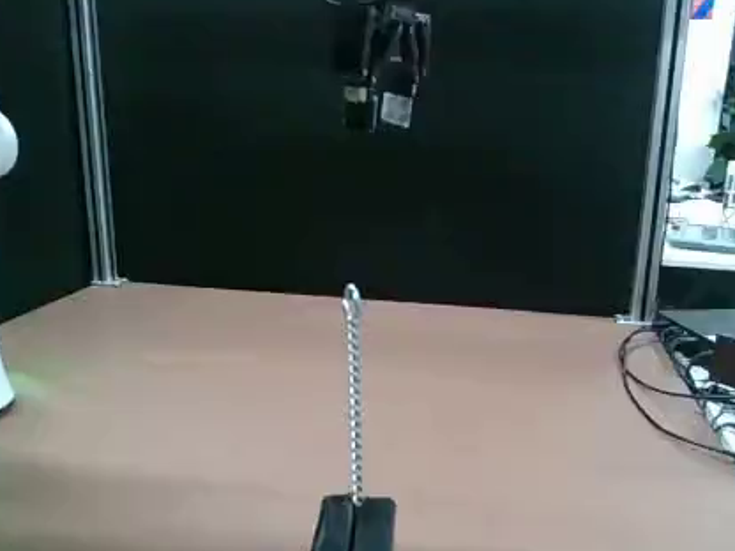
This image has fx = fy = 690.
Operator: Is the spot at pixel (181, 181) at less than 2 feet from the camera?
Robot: no
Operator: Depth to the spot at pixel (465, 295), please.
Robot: 4.5 feet
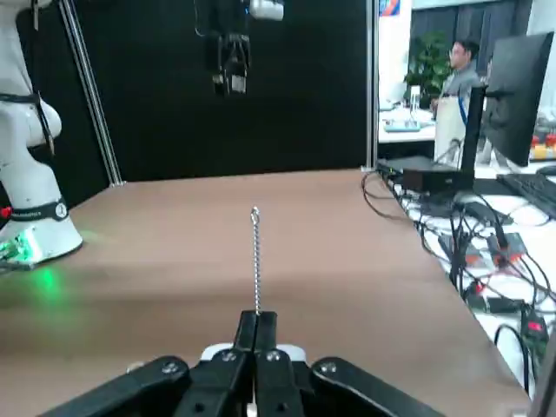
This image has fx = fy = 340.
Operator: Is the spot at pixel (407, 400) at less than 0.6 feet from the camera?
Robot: yes
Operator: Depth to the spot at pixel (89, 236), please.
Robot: 3.3 feet
